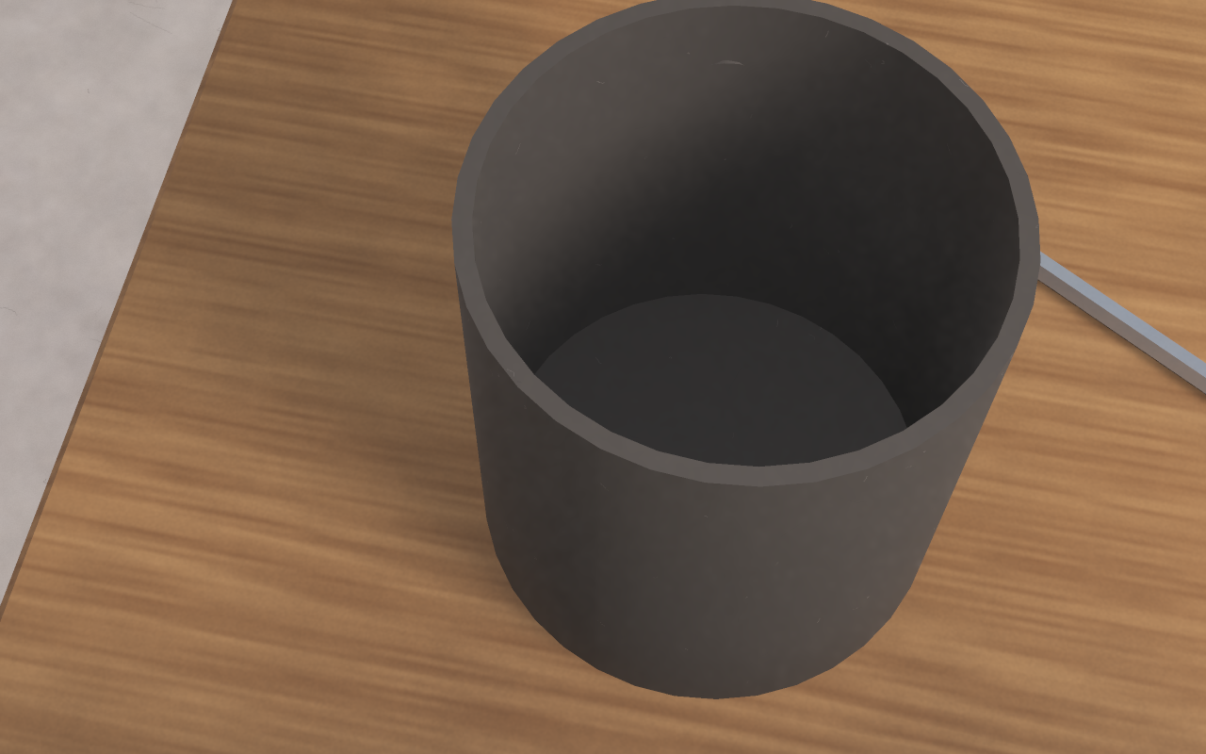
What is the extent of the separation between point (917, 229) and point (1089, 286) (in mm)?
71

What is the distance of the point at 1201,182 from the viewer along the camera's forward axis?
375mm

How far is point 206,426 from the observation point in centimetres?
34.5

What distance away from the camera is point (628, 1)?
1.302 ft

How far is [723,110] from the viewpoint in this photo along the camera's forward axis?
302mm

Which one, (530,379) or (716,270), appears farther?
(716,270)

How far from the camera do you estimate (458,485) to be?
340mm

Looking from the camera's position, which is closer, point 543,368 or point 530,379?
point 530,379

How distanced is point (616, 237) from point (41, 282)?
102.9 centimetres

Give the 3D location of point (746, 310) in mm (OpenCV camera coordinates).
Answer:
(29, -13, 354)

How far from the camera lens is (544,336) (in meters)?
0.339

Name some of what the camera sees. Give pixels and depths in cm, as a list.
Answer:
- mug (732,323): 35.3 cm

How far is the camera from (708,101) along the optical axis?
11.78 inches

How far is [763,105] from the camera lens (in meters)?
0.300

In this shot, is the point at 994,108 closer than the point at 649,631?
No

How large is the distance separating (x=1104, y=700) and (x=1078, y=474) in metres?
0.046

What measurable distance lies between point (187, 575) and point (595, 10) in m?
0.157

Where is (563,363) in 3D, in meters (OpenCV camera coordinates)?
(-0.008, -0.003, 0.348)
